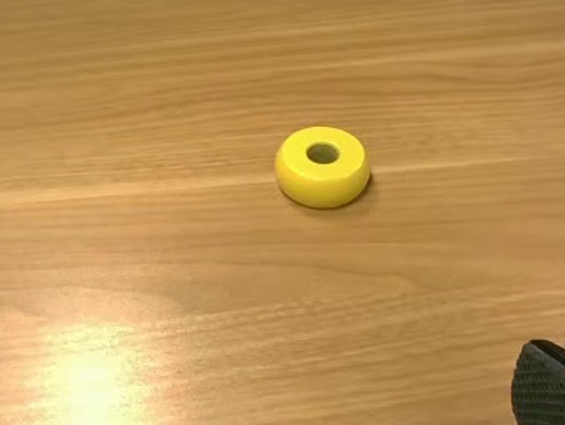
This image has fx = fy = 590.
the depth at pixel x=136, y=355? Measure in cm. around 23.7 centimeters
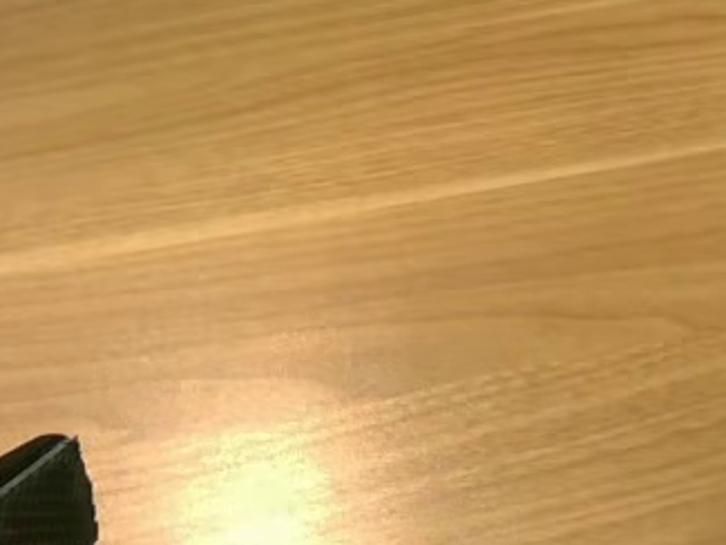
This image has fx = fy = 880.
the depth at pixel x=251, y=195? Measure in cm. around 32.8 centimeters
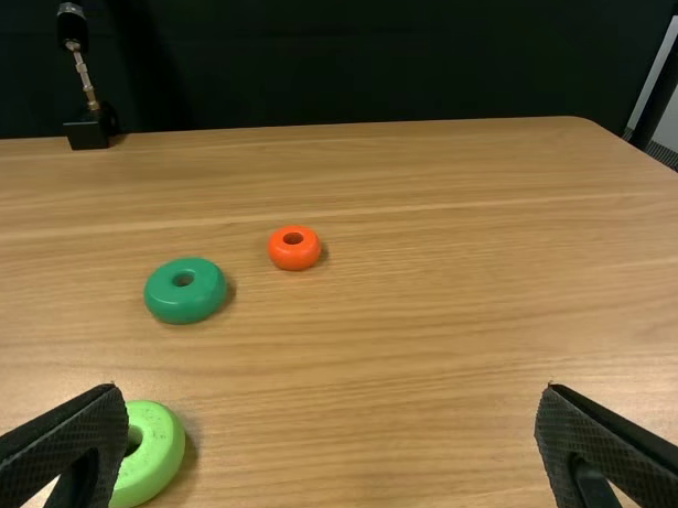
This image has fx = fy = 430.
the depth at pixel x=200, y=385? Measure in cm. around 26.2 centimeters
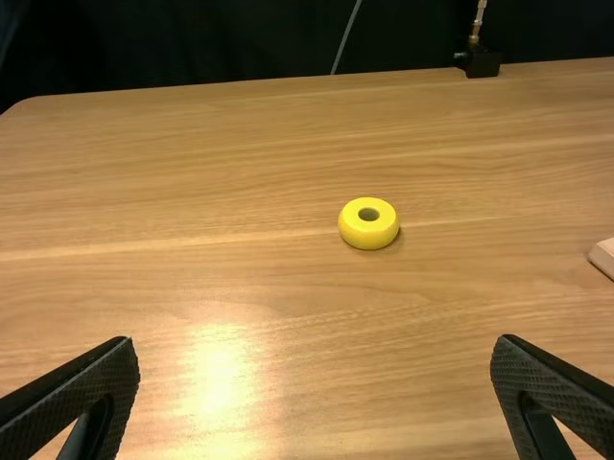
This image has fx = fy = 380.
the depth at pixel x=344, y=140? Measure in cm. around 42.4 centimeters
